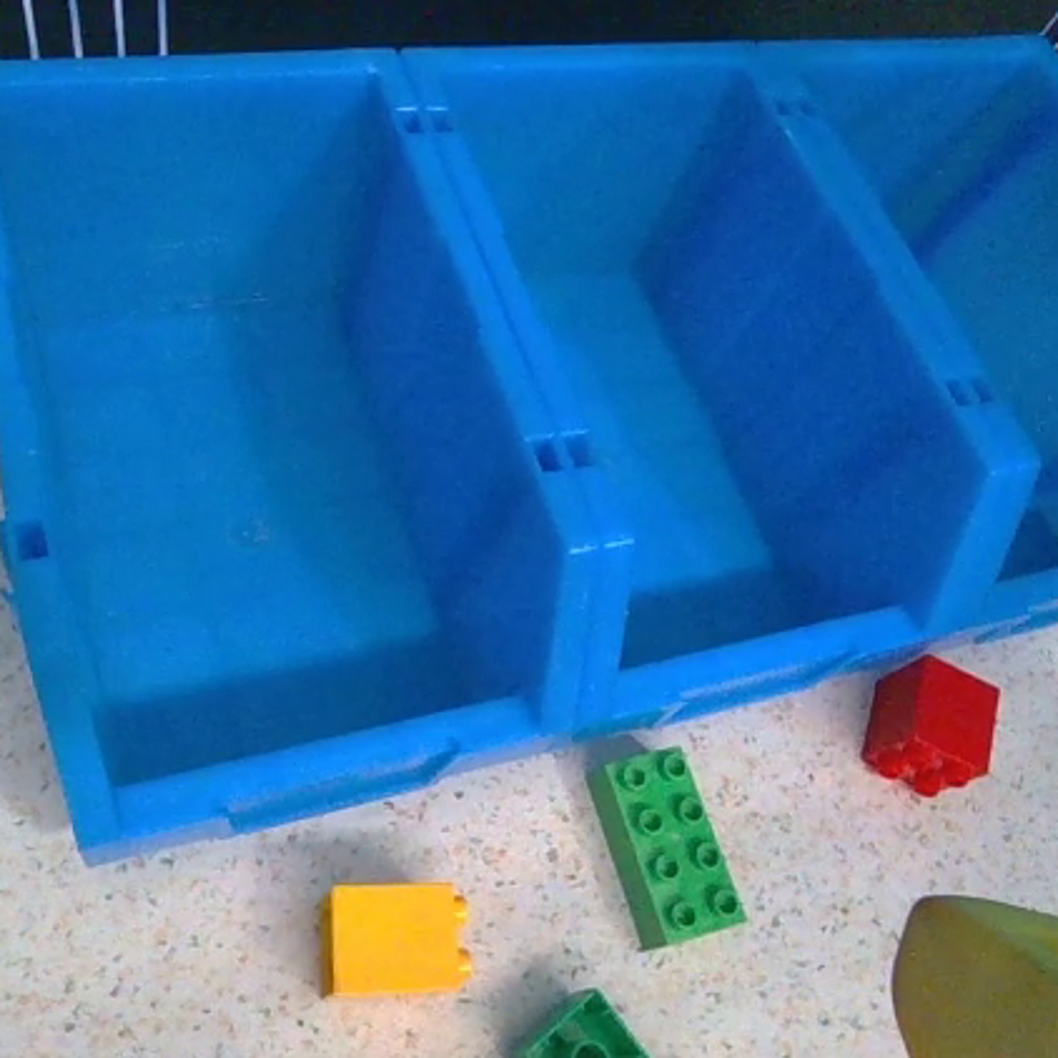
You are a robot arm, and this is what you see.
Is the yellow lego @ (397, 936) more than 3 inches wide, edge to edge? nope
